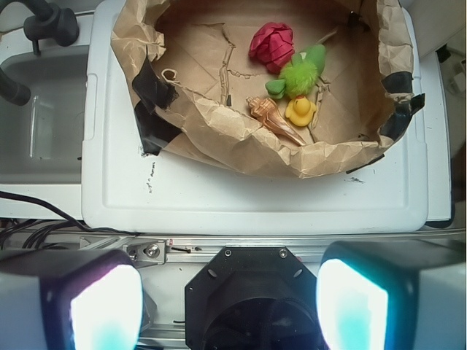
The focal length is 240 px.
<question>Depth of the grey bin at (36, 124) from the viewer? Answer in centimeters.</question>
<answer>30.7cm</answer>
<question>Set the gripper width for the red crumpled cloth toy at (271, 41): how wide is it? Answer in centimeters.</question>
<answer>4.8cm</answer>
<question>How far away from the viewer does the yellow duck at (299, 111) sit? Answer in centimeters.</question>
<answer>26.8cm</answer>
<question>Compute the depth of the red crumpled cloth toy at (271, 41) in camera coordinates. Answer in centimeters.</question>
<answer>25.1cm</answer>
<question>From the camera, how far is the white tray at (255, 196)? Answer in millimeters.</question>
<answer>282mm</answer>
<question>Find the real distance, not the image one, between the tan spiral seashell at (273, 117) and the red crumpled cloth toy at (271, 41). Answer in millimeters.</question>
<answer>81mm</answer>
